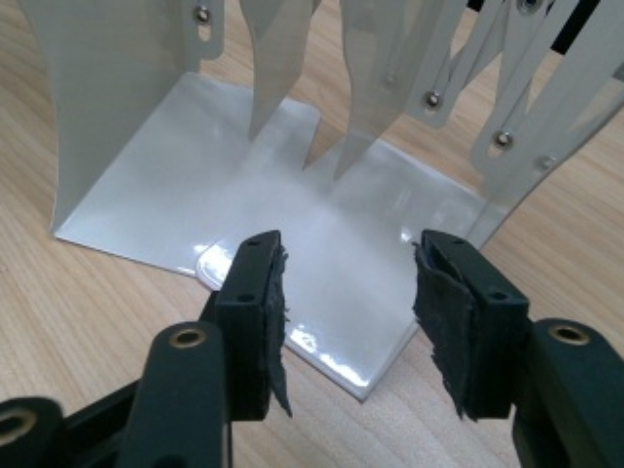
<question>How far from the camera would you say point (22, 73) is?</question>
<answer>Looks like 22.7 cm.</answer>
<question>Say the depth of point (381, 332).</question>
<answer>Its depth is about 16.4 cm.</answer>
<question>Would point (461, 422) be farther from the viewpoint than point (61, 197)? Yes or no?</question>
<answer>no</answer>
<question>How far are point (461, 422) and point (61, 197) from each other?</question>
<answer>My estimate is 17.4 cm.</answer>
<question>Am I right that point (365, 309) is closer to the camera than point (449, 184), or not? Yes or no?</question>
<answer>yes</answer>
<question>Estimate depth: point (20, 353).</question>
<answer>Approximately 13.6 cm.</answer>
